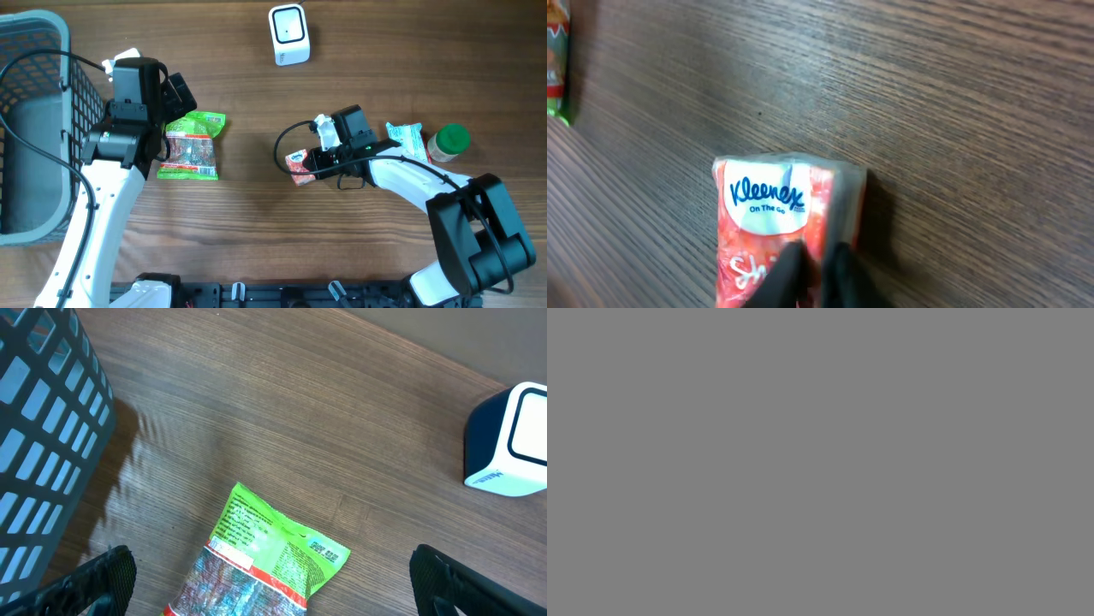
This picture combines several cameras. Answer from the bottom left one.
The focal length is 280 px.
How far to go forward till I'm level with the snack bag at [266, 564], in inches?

5.0

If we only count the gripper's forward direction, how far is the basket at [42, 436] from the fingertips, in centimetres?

11.2

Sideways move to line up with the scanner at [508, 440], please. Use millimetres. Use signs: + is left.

-276

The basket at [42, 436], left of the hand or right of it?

left

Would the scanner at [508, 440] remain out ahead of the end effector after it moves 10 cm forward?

yes

